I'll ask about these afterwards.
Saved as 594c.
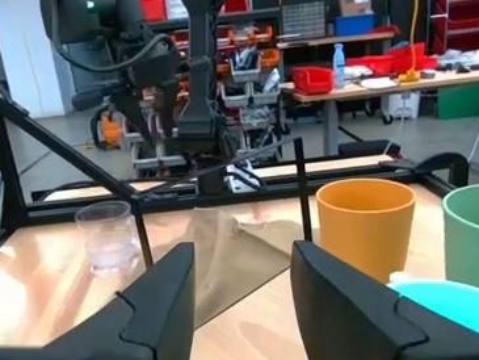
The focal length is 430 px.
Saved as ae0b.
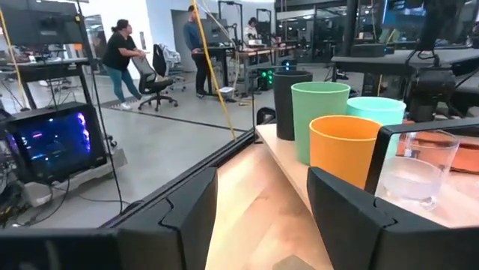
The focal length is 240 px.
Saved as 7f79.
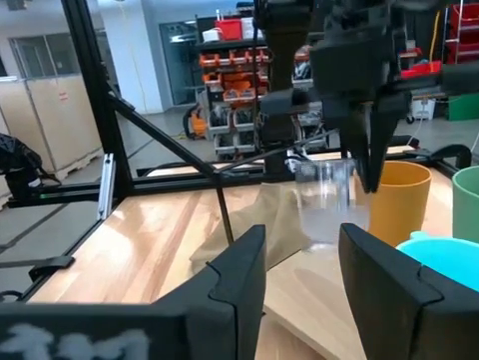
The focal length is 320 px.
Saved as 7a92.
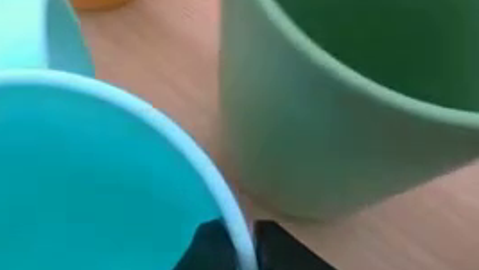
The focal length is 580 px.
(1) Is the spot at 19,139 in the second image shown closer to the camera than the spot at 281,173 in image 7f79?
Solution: no
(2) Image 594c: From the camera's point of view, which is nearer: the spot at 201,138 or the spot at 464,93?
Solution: spot at 201,138
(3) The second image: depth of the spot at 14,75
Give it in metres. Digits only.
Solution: 2.14
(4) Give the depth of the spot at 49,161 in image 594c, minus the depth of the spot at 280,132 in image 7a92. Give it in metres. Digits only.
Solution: 3.46
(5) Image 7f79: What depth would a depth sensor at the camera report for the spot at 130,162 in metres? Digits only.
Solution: 3.47
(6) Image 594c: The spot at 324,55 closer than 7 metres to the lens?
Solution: yes
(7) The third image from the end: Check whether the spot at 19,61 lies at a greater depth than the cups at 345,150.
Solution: yes
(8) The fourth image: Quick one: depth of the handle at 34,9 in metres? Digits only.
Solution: 0.11
